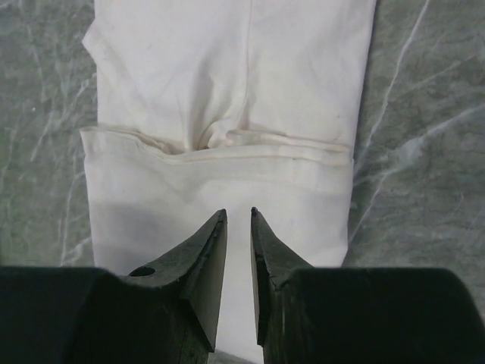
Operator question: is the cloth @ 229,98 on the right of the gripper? No.
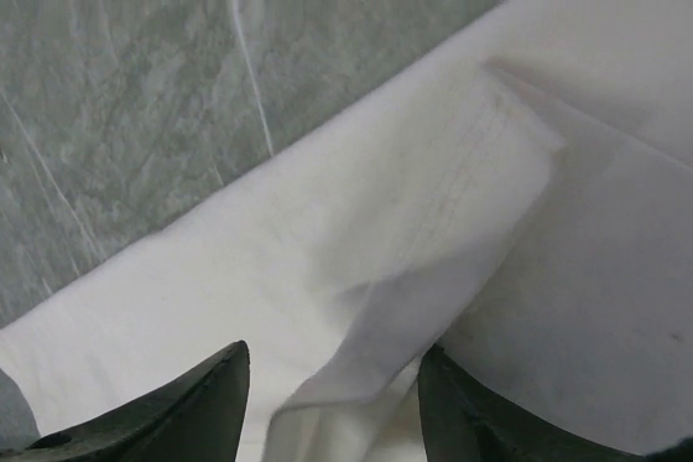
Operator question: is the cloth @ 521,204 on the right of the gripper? Yes.
